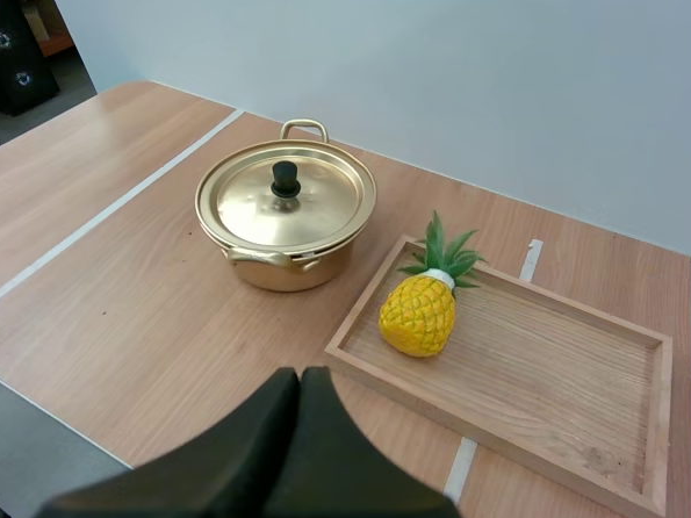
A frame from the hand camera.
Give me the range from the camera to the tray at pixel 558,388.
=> 36.6 cm
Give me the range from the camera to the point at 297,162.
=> 47.0 cm
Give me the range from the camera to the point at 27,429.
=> 104.0 cm
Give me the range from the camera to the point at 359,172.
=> 45.1 cm
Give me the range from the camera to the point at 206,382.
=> 37.5 cm
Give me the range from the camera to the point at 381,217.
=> 51.9 cm
